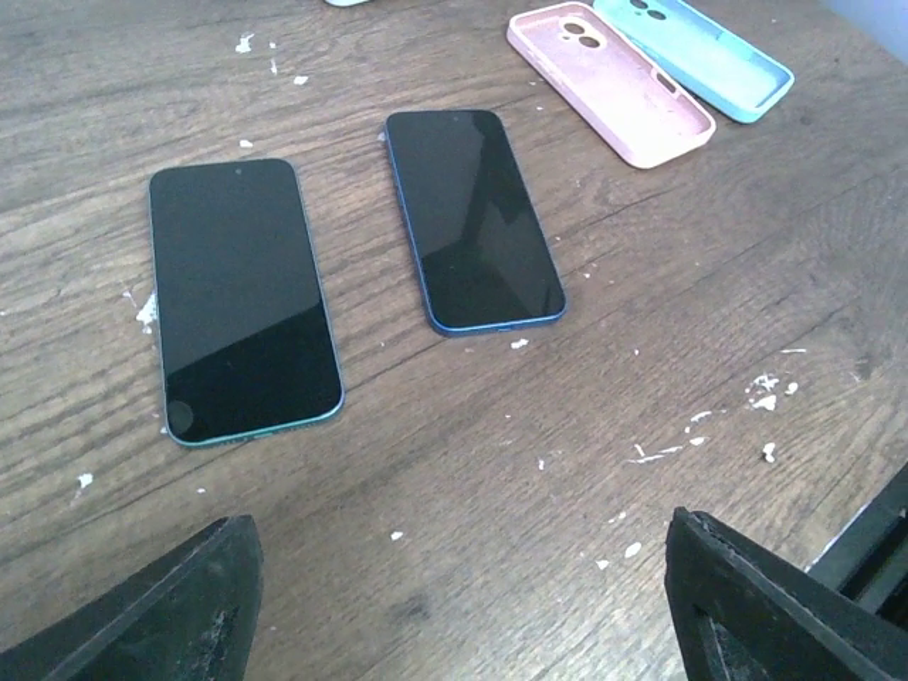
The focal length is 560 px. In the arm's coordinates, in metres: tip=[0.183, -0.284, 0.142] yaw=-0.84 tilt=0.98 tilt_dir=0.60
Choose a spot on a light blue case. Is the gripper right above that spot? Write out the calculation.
Light blue case: at (717, 64)
Spot straight below the gripper: (398, 616)
Error right in the image ≈ 0.220 m
Error up in the image ≈ 0.375 m
Image right, in the arm's axes = (cos(yaw), sin(yaw)) = (cos(-0.84), sin(-0.84)) = (0.667, -0.745)
Image up, in the arm's axes = (-sin(yaw), cos(yaw)) = (0.745, 0.667)
Move = error right · image right + error up · image up = 0.220 · (0.667, -0.745) + 0.375 · (0.745, 0.667) = (0.426, 0.086) m
Goal = tip + move = (0.183, -0.284) + (0.426, 0.086) = (0.609, -0.198) m
Distance to move = √(0.426² + 0.086²) = 0.435 m
Lined up (within 0.02 m)? 0.435 ≥ 0.02, so no
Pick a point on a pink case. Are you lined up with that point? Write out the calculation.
Pink case: at (641, 112)
Spot straight below the gripper: (398, 616)
Error right in the image ≈ 0.148 m
Error up in the image ≈ 0.305 m
Image right, in the arm's axes = (cos(yaw), sin(yaw)) = (cos(-0.84), sin(-0.84)) = (0.667, -0.745)
Image up, in the arm's axes = (-sin(yaw), cos(yaw)) = (0.745, 0.667)
Move = error right · image right + error up · image up = 0.148 · (0.667, -0.745) + 0.305 · (0.745, 0.667) = (0.326, 0.093) m
Goal = tip + move = (0.183, -0.284) + (0.326, 0.093) = (0.509, -0.191) m
Distance to move = √(0.326² + 0.093²) = 0.339 m
Lined up (within 0.02 m)? 0.339 ≥ 0.02, so no
